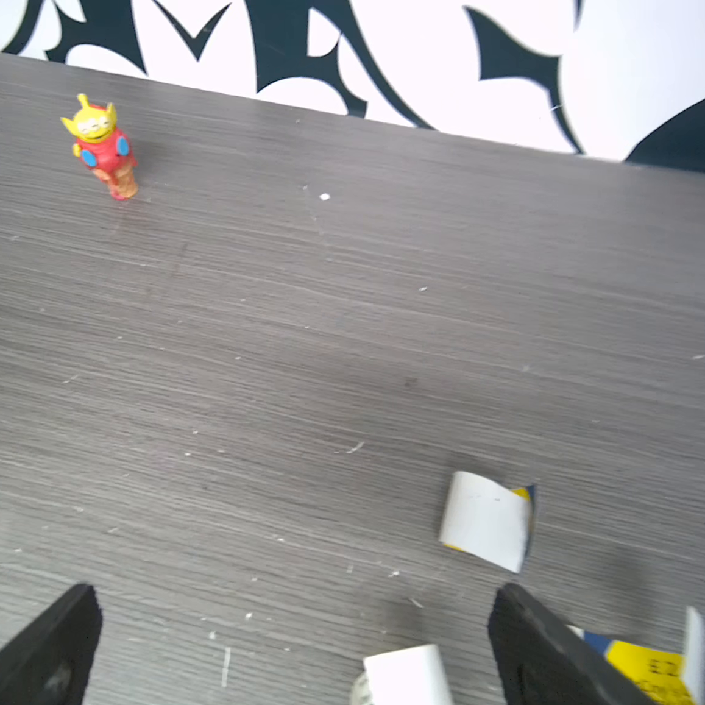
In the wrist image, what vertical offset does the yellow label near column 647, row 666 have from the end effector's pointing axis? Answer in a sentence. That's 13.4 centimeters down, gripper frame.
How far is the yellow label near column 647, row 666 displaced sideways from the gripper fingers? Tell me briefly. For the yellow label near column 647, row 666: 17.7 centimeters right.
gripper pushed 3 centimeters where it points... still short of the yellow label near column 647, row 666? Yes.
